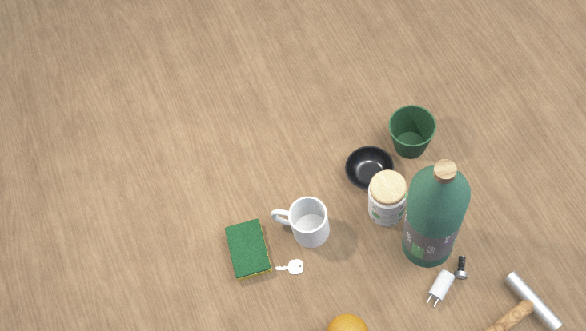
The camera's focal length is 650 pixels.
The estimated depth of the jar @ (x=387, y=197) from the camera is 107 cm.
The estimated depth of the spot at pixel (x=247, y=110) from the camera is 130 cm.
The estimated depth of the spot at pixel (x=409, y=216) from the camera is 98 cm.
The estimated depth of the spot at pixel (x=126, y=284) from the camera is 117 cm.
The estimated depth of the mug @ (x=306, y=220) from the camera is 118 cm.
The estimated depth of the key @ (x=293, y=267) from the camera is 115 cm.
